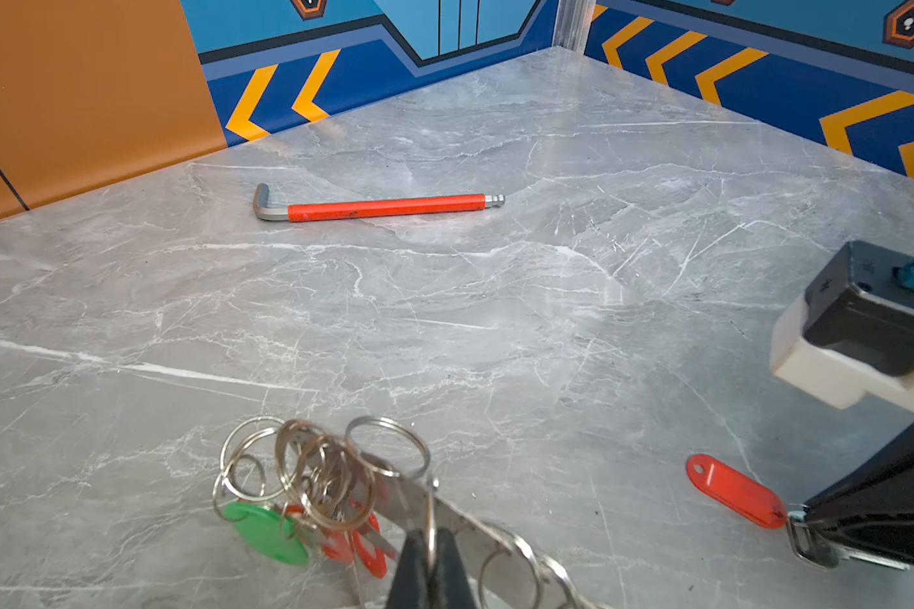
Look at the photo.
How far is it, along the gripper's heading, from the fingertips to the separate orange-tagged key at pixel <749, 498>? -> Approximately 0.101 m.
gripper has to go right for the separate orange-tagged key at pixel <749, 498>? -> Yes.
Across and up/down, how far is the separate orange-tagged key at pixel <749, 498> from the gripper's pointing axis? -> Right by 0.173 m, then down by 0.103 m.
